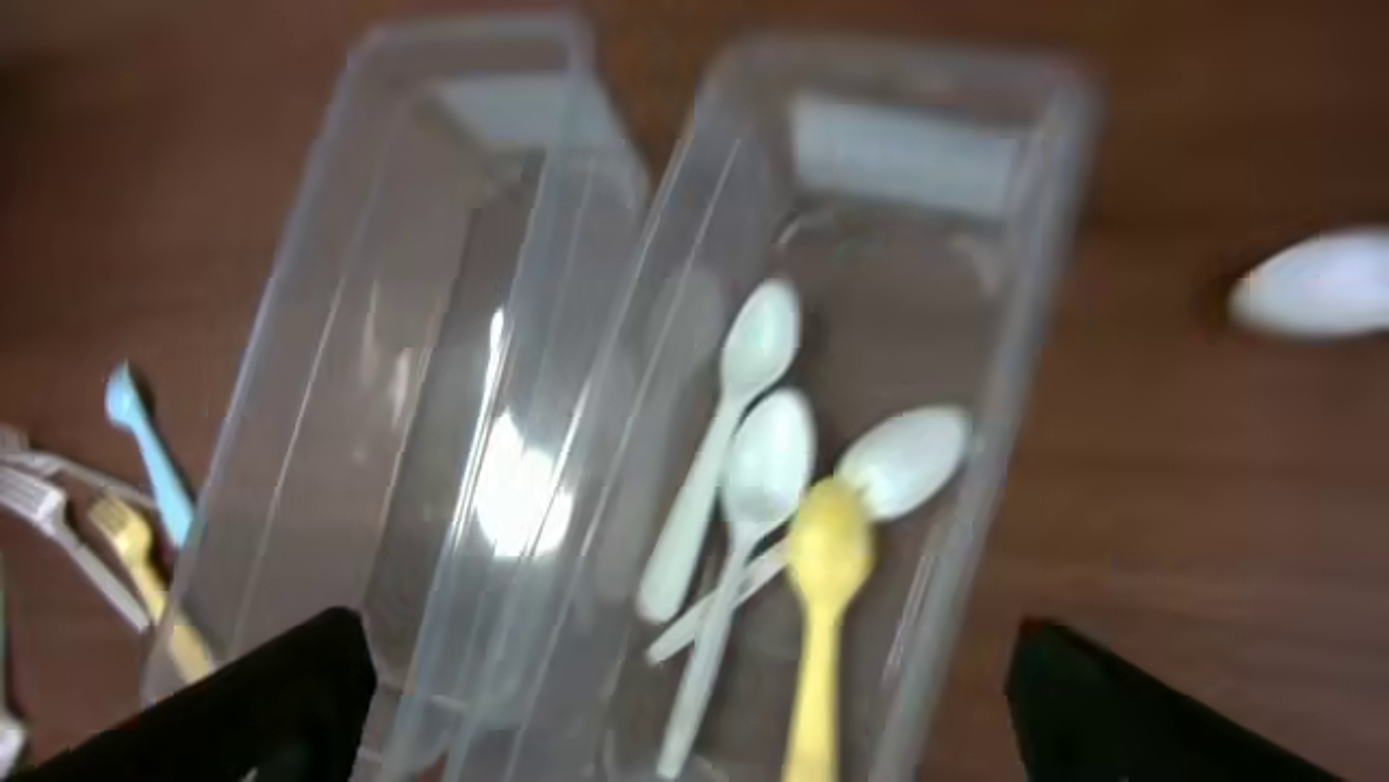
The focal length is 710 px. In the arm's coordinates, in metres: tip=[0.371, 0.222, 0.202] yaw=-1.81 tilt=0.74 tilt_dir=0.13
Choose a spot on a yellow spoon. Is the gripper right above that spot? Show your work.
Yellow spoon: at (821, 609)
Where the gripper would land: (847, 597)
Error right in the image: about -0.010 m
Error up in the image: about -0.005 m
Image right, in the arm's axes = (cos(yaw), sin(yaw)) = (cos(-1.81), sin(-1.81)) = (-0.237, -0.972)
Image up, in the arm's axes = (-sin(yaw), cos(yaw)) = (0.972, -0.237)
Move = error right * image right + error up * image up = -0.010 * (-0.237, -0.972) + (-0.005) * (0.972, -0.237) = (-0.002, 0.011) m
Goal = tip + move = (0.371, 0.222) + (-0.002, 0.011) = (0.369, 0.233) m
Length of the move = sqrt((-0.002)^2 + 0.011^2) = 0.011 m
Lined up (within 0.02 m)? 0.011 < 0.02, so yes
